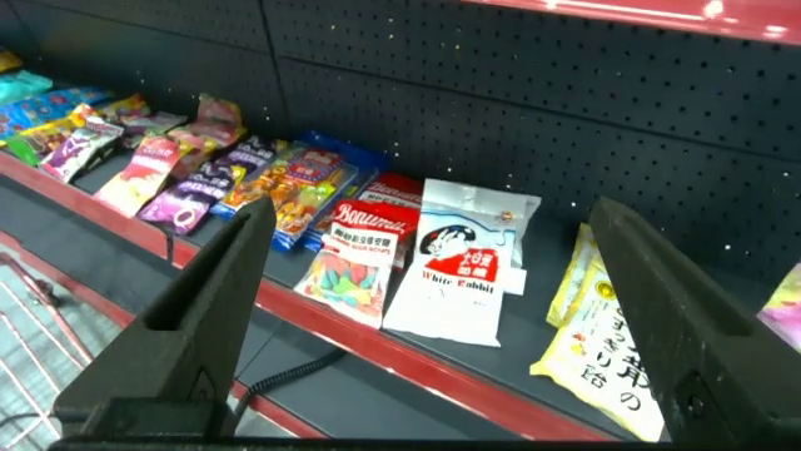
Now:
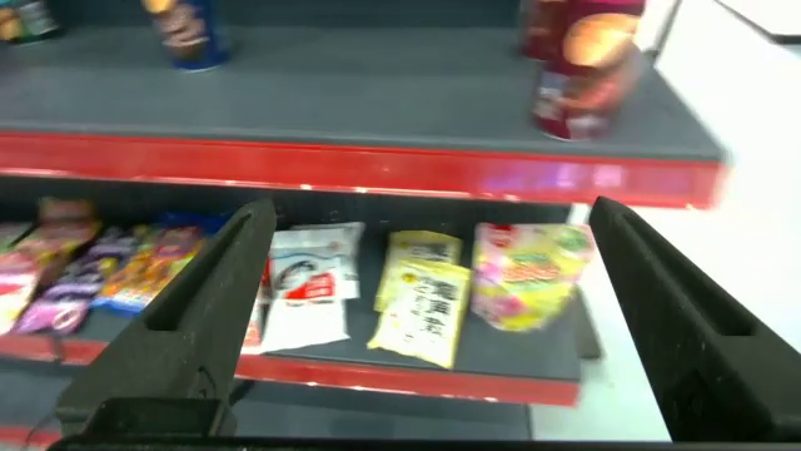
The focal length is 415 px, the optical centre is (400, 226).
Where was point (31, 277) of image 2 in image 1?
[167, 167]
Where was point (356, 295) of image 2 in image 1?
[520, 290]
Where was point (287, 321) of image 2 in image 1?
[421, 298]
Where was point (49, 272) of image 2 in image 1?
[184, 166]
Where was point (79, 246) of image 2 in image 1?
[219, 147]
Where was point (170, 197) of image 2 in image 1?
[321, 115]
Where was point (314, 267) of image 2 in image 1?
[474, 238]
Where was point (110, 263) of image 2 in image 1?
[241, 172]
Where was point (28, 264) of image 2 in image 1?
[169, 153]
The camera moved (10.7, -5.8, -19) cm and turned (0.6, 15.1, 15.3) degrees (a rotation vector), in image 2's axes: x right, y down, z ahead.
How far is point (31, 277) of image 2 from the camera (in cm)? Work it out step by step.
In image 1: (167, 167)
Lens distortion: small
Corrected for the turn = (167, 167) rotated by (-0.6, -15.1, -15.3) degrees = (-14, 253)
Disparity in x = -14 - 31 = -45 px
Pixels from centre = -14 - 400 = -414 px
Depth = (focal length * move right - pixels from centre * move ahead) / disparity = (415 * 10.7 - (-414) * (-19)) / (-45) = (4440.5 - 7866) / (-45) = -3425.5 / (-45) = 76.1 cm
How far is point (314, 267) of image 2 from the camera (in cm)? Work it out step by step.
In image 1: (474, 238)
Lens distortion: small
Corrected for the turn = (474, 238) rotated by (-0.6, -15.1, -15.3) degrees = (366, 237)
Disparity in x = 366 - 314 = 52 px
Pixels from centre = 366 - 400 = -34 px
Depth = (focal length * move right - pixels from centre * move ahead) / disparity = (415 * 10.7 - (-34) * (-19)) / 52 = (4440.5 - 646) / 52 = 3794.5 / 52 = 73.0 cm
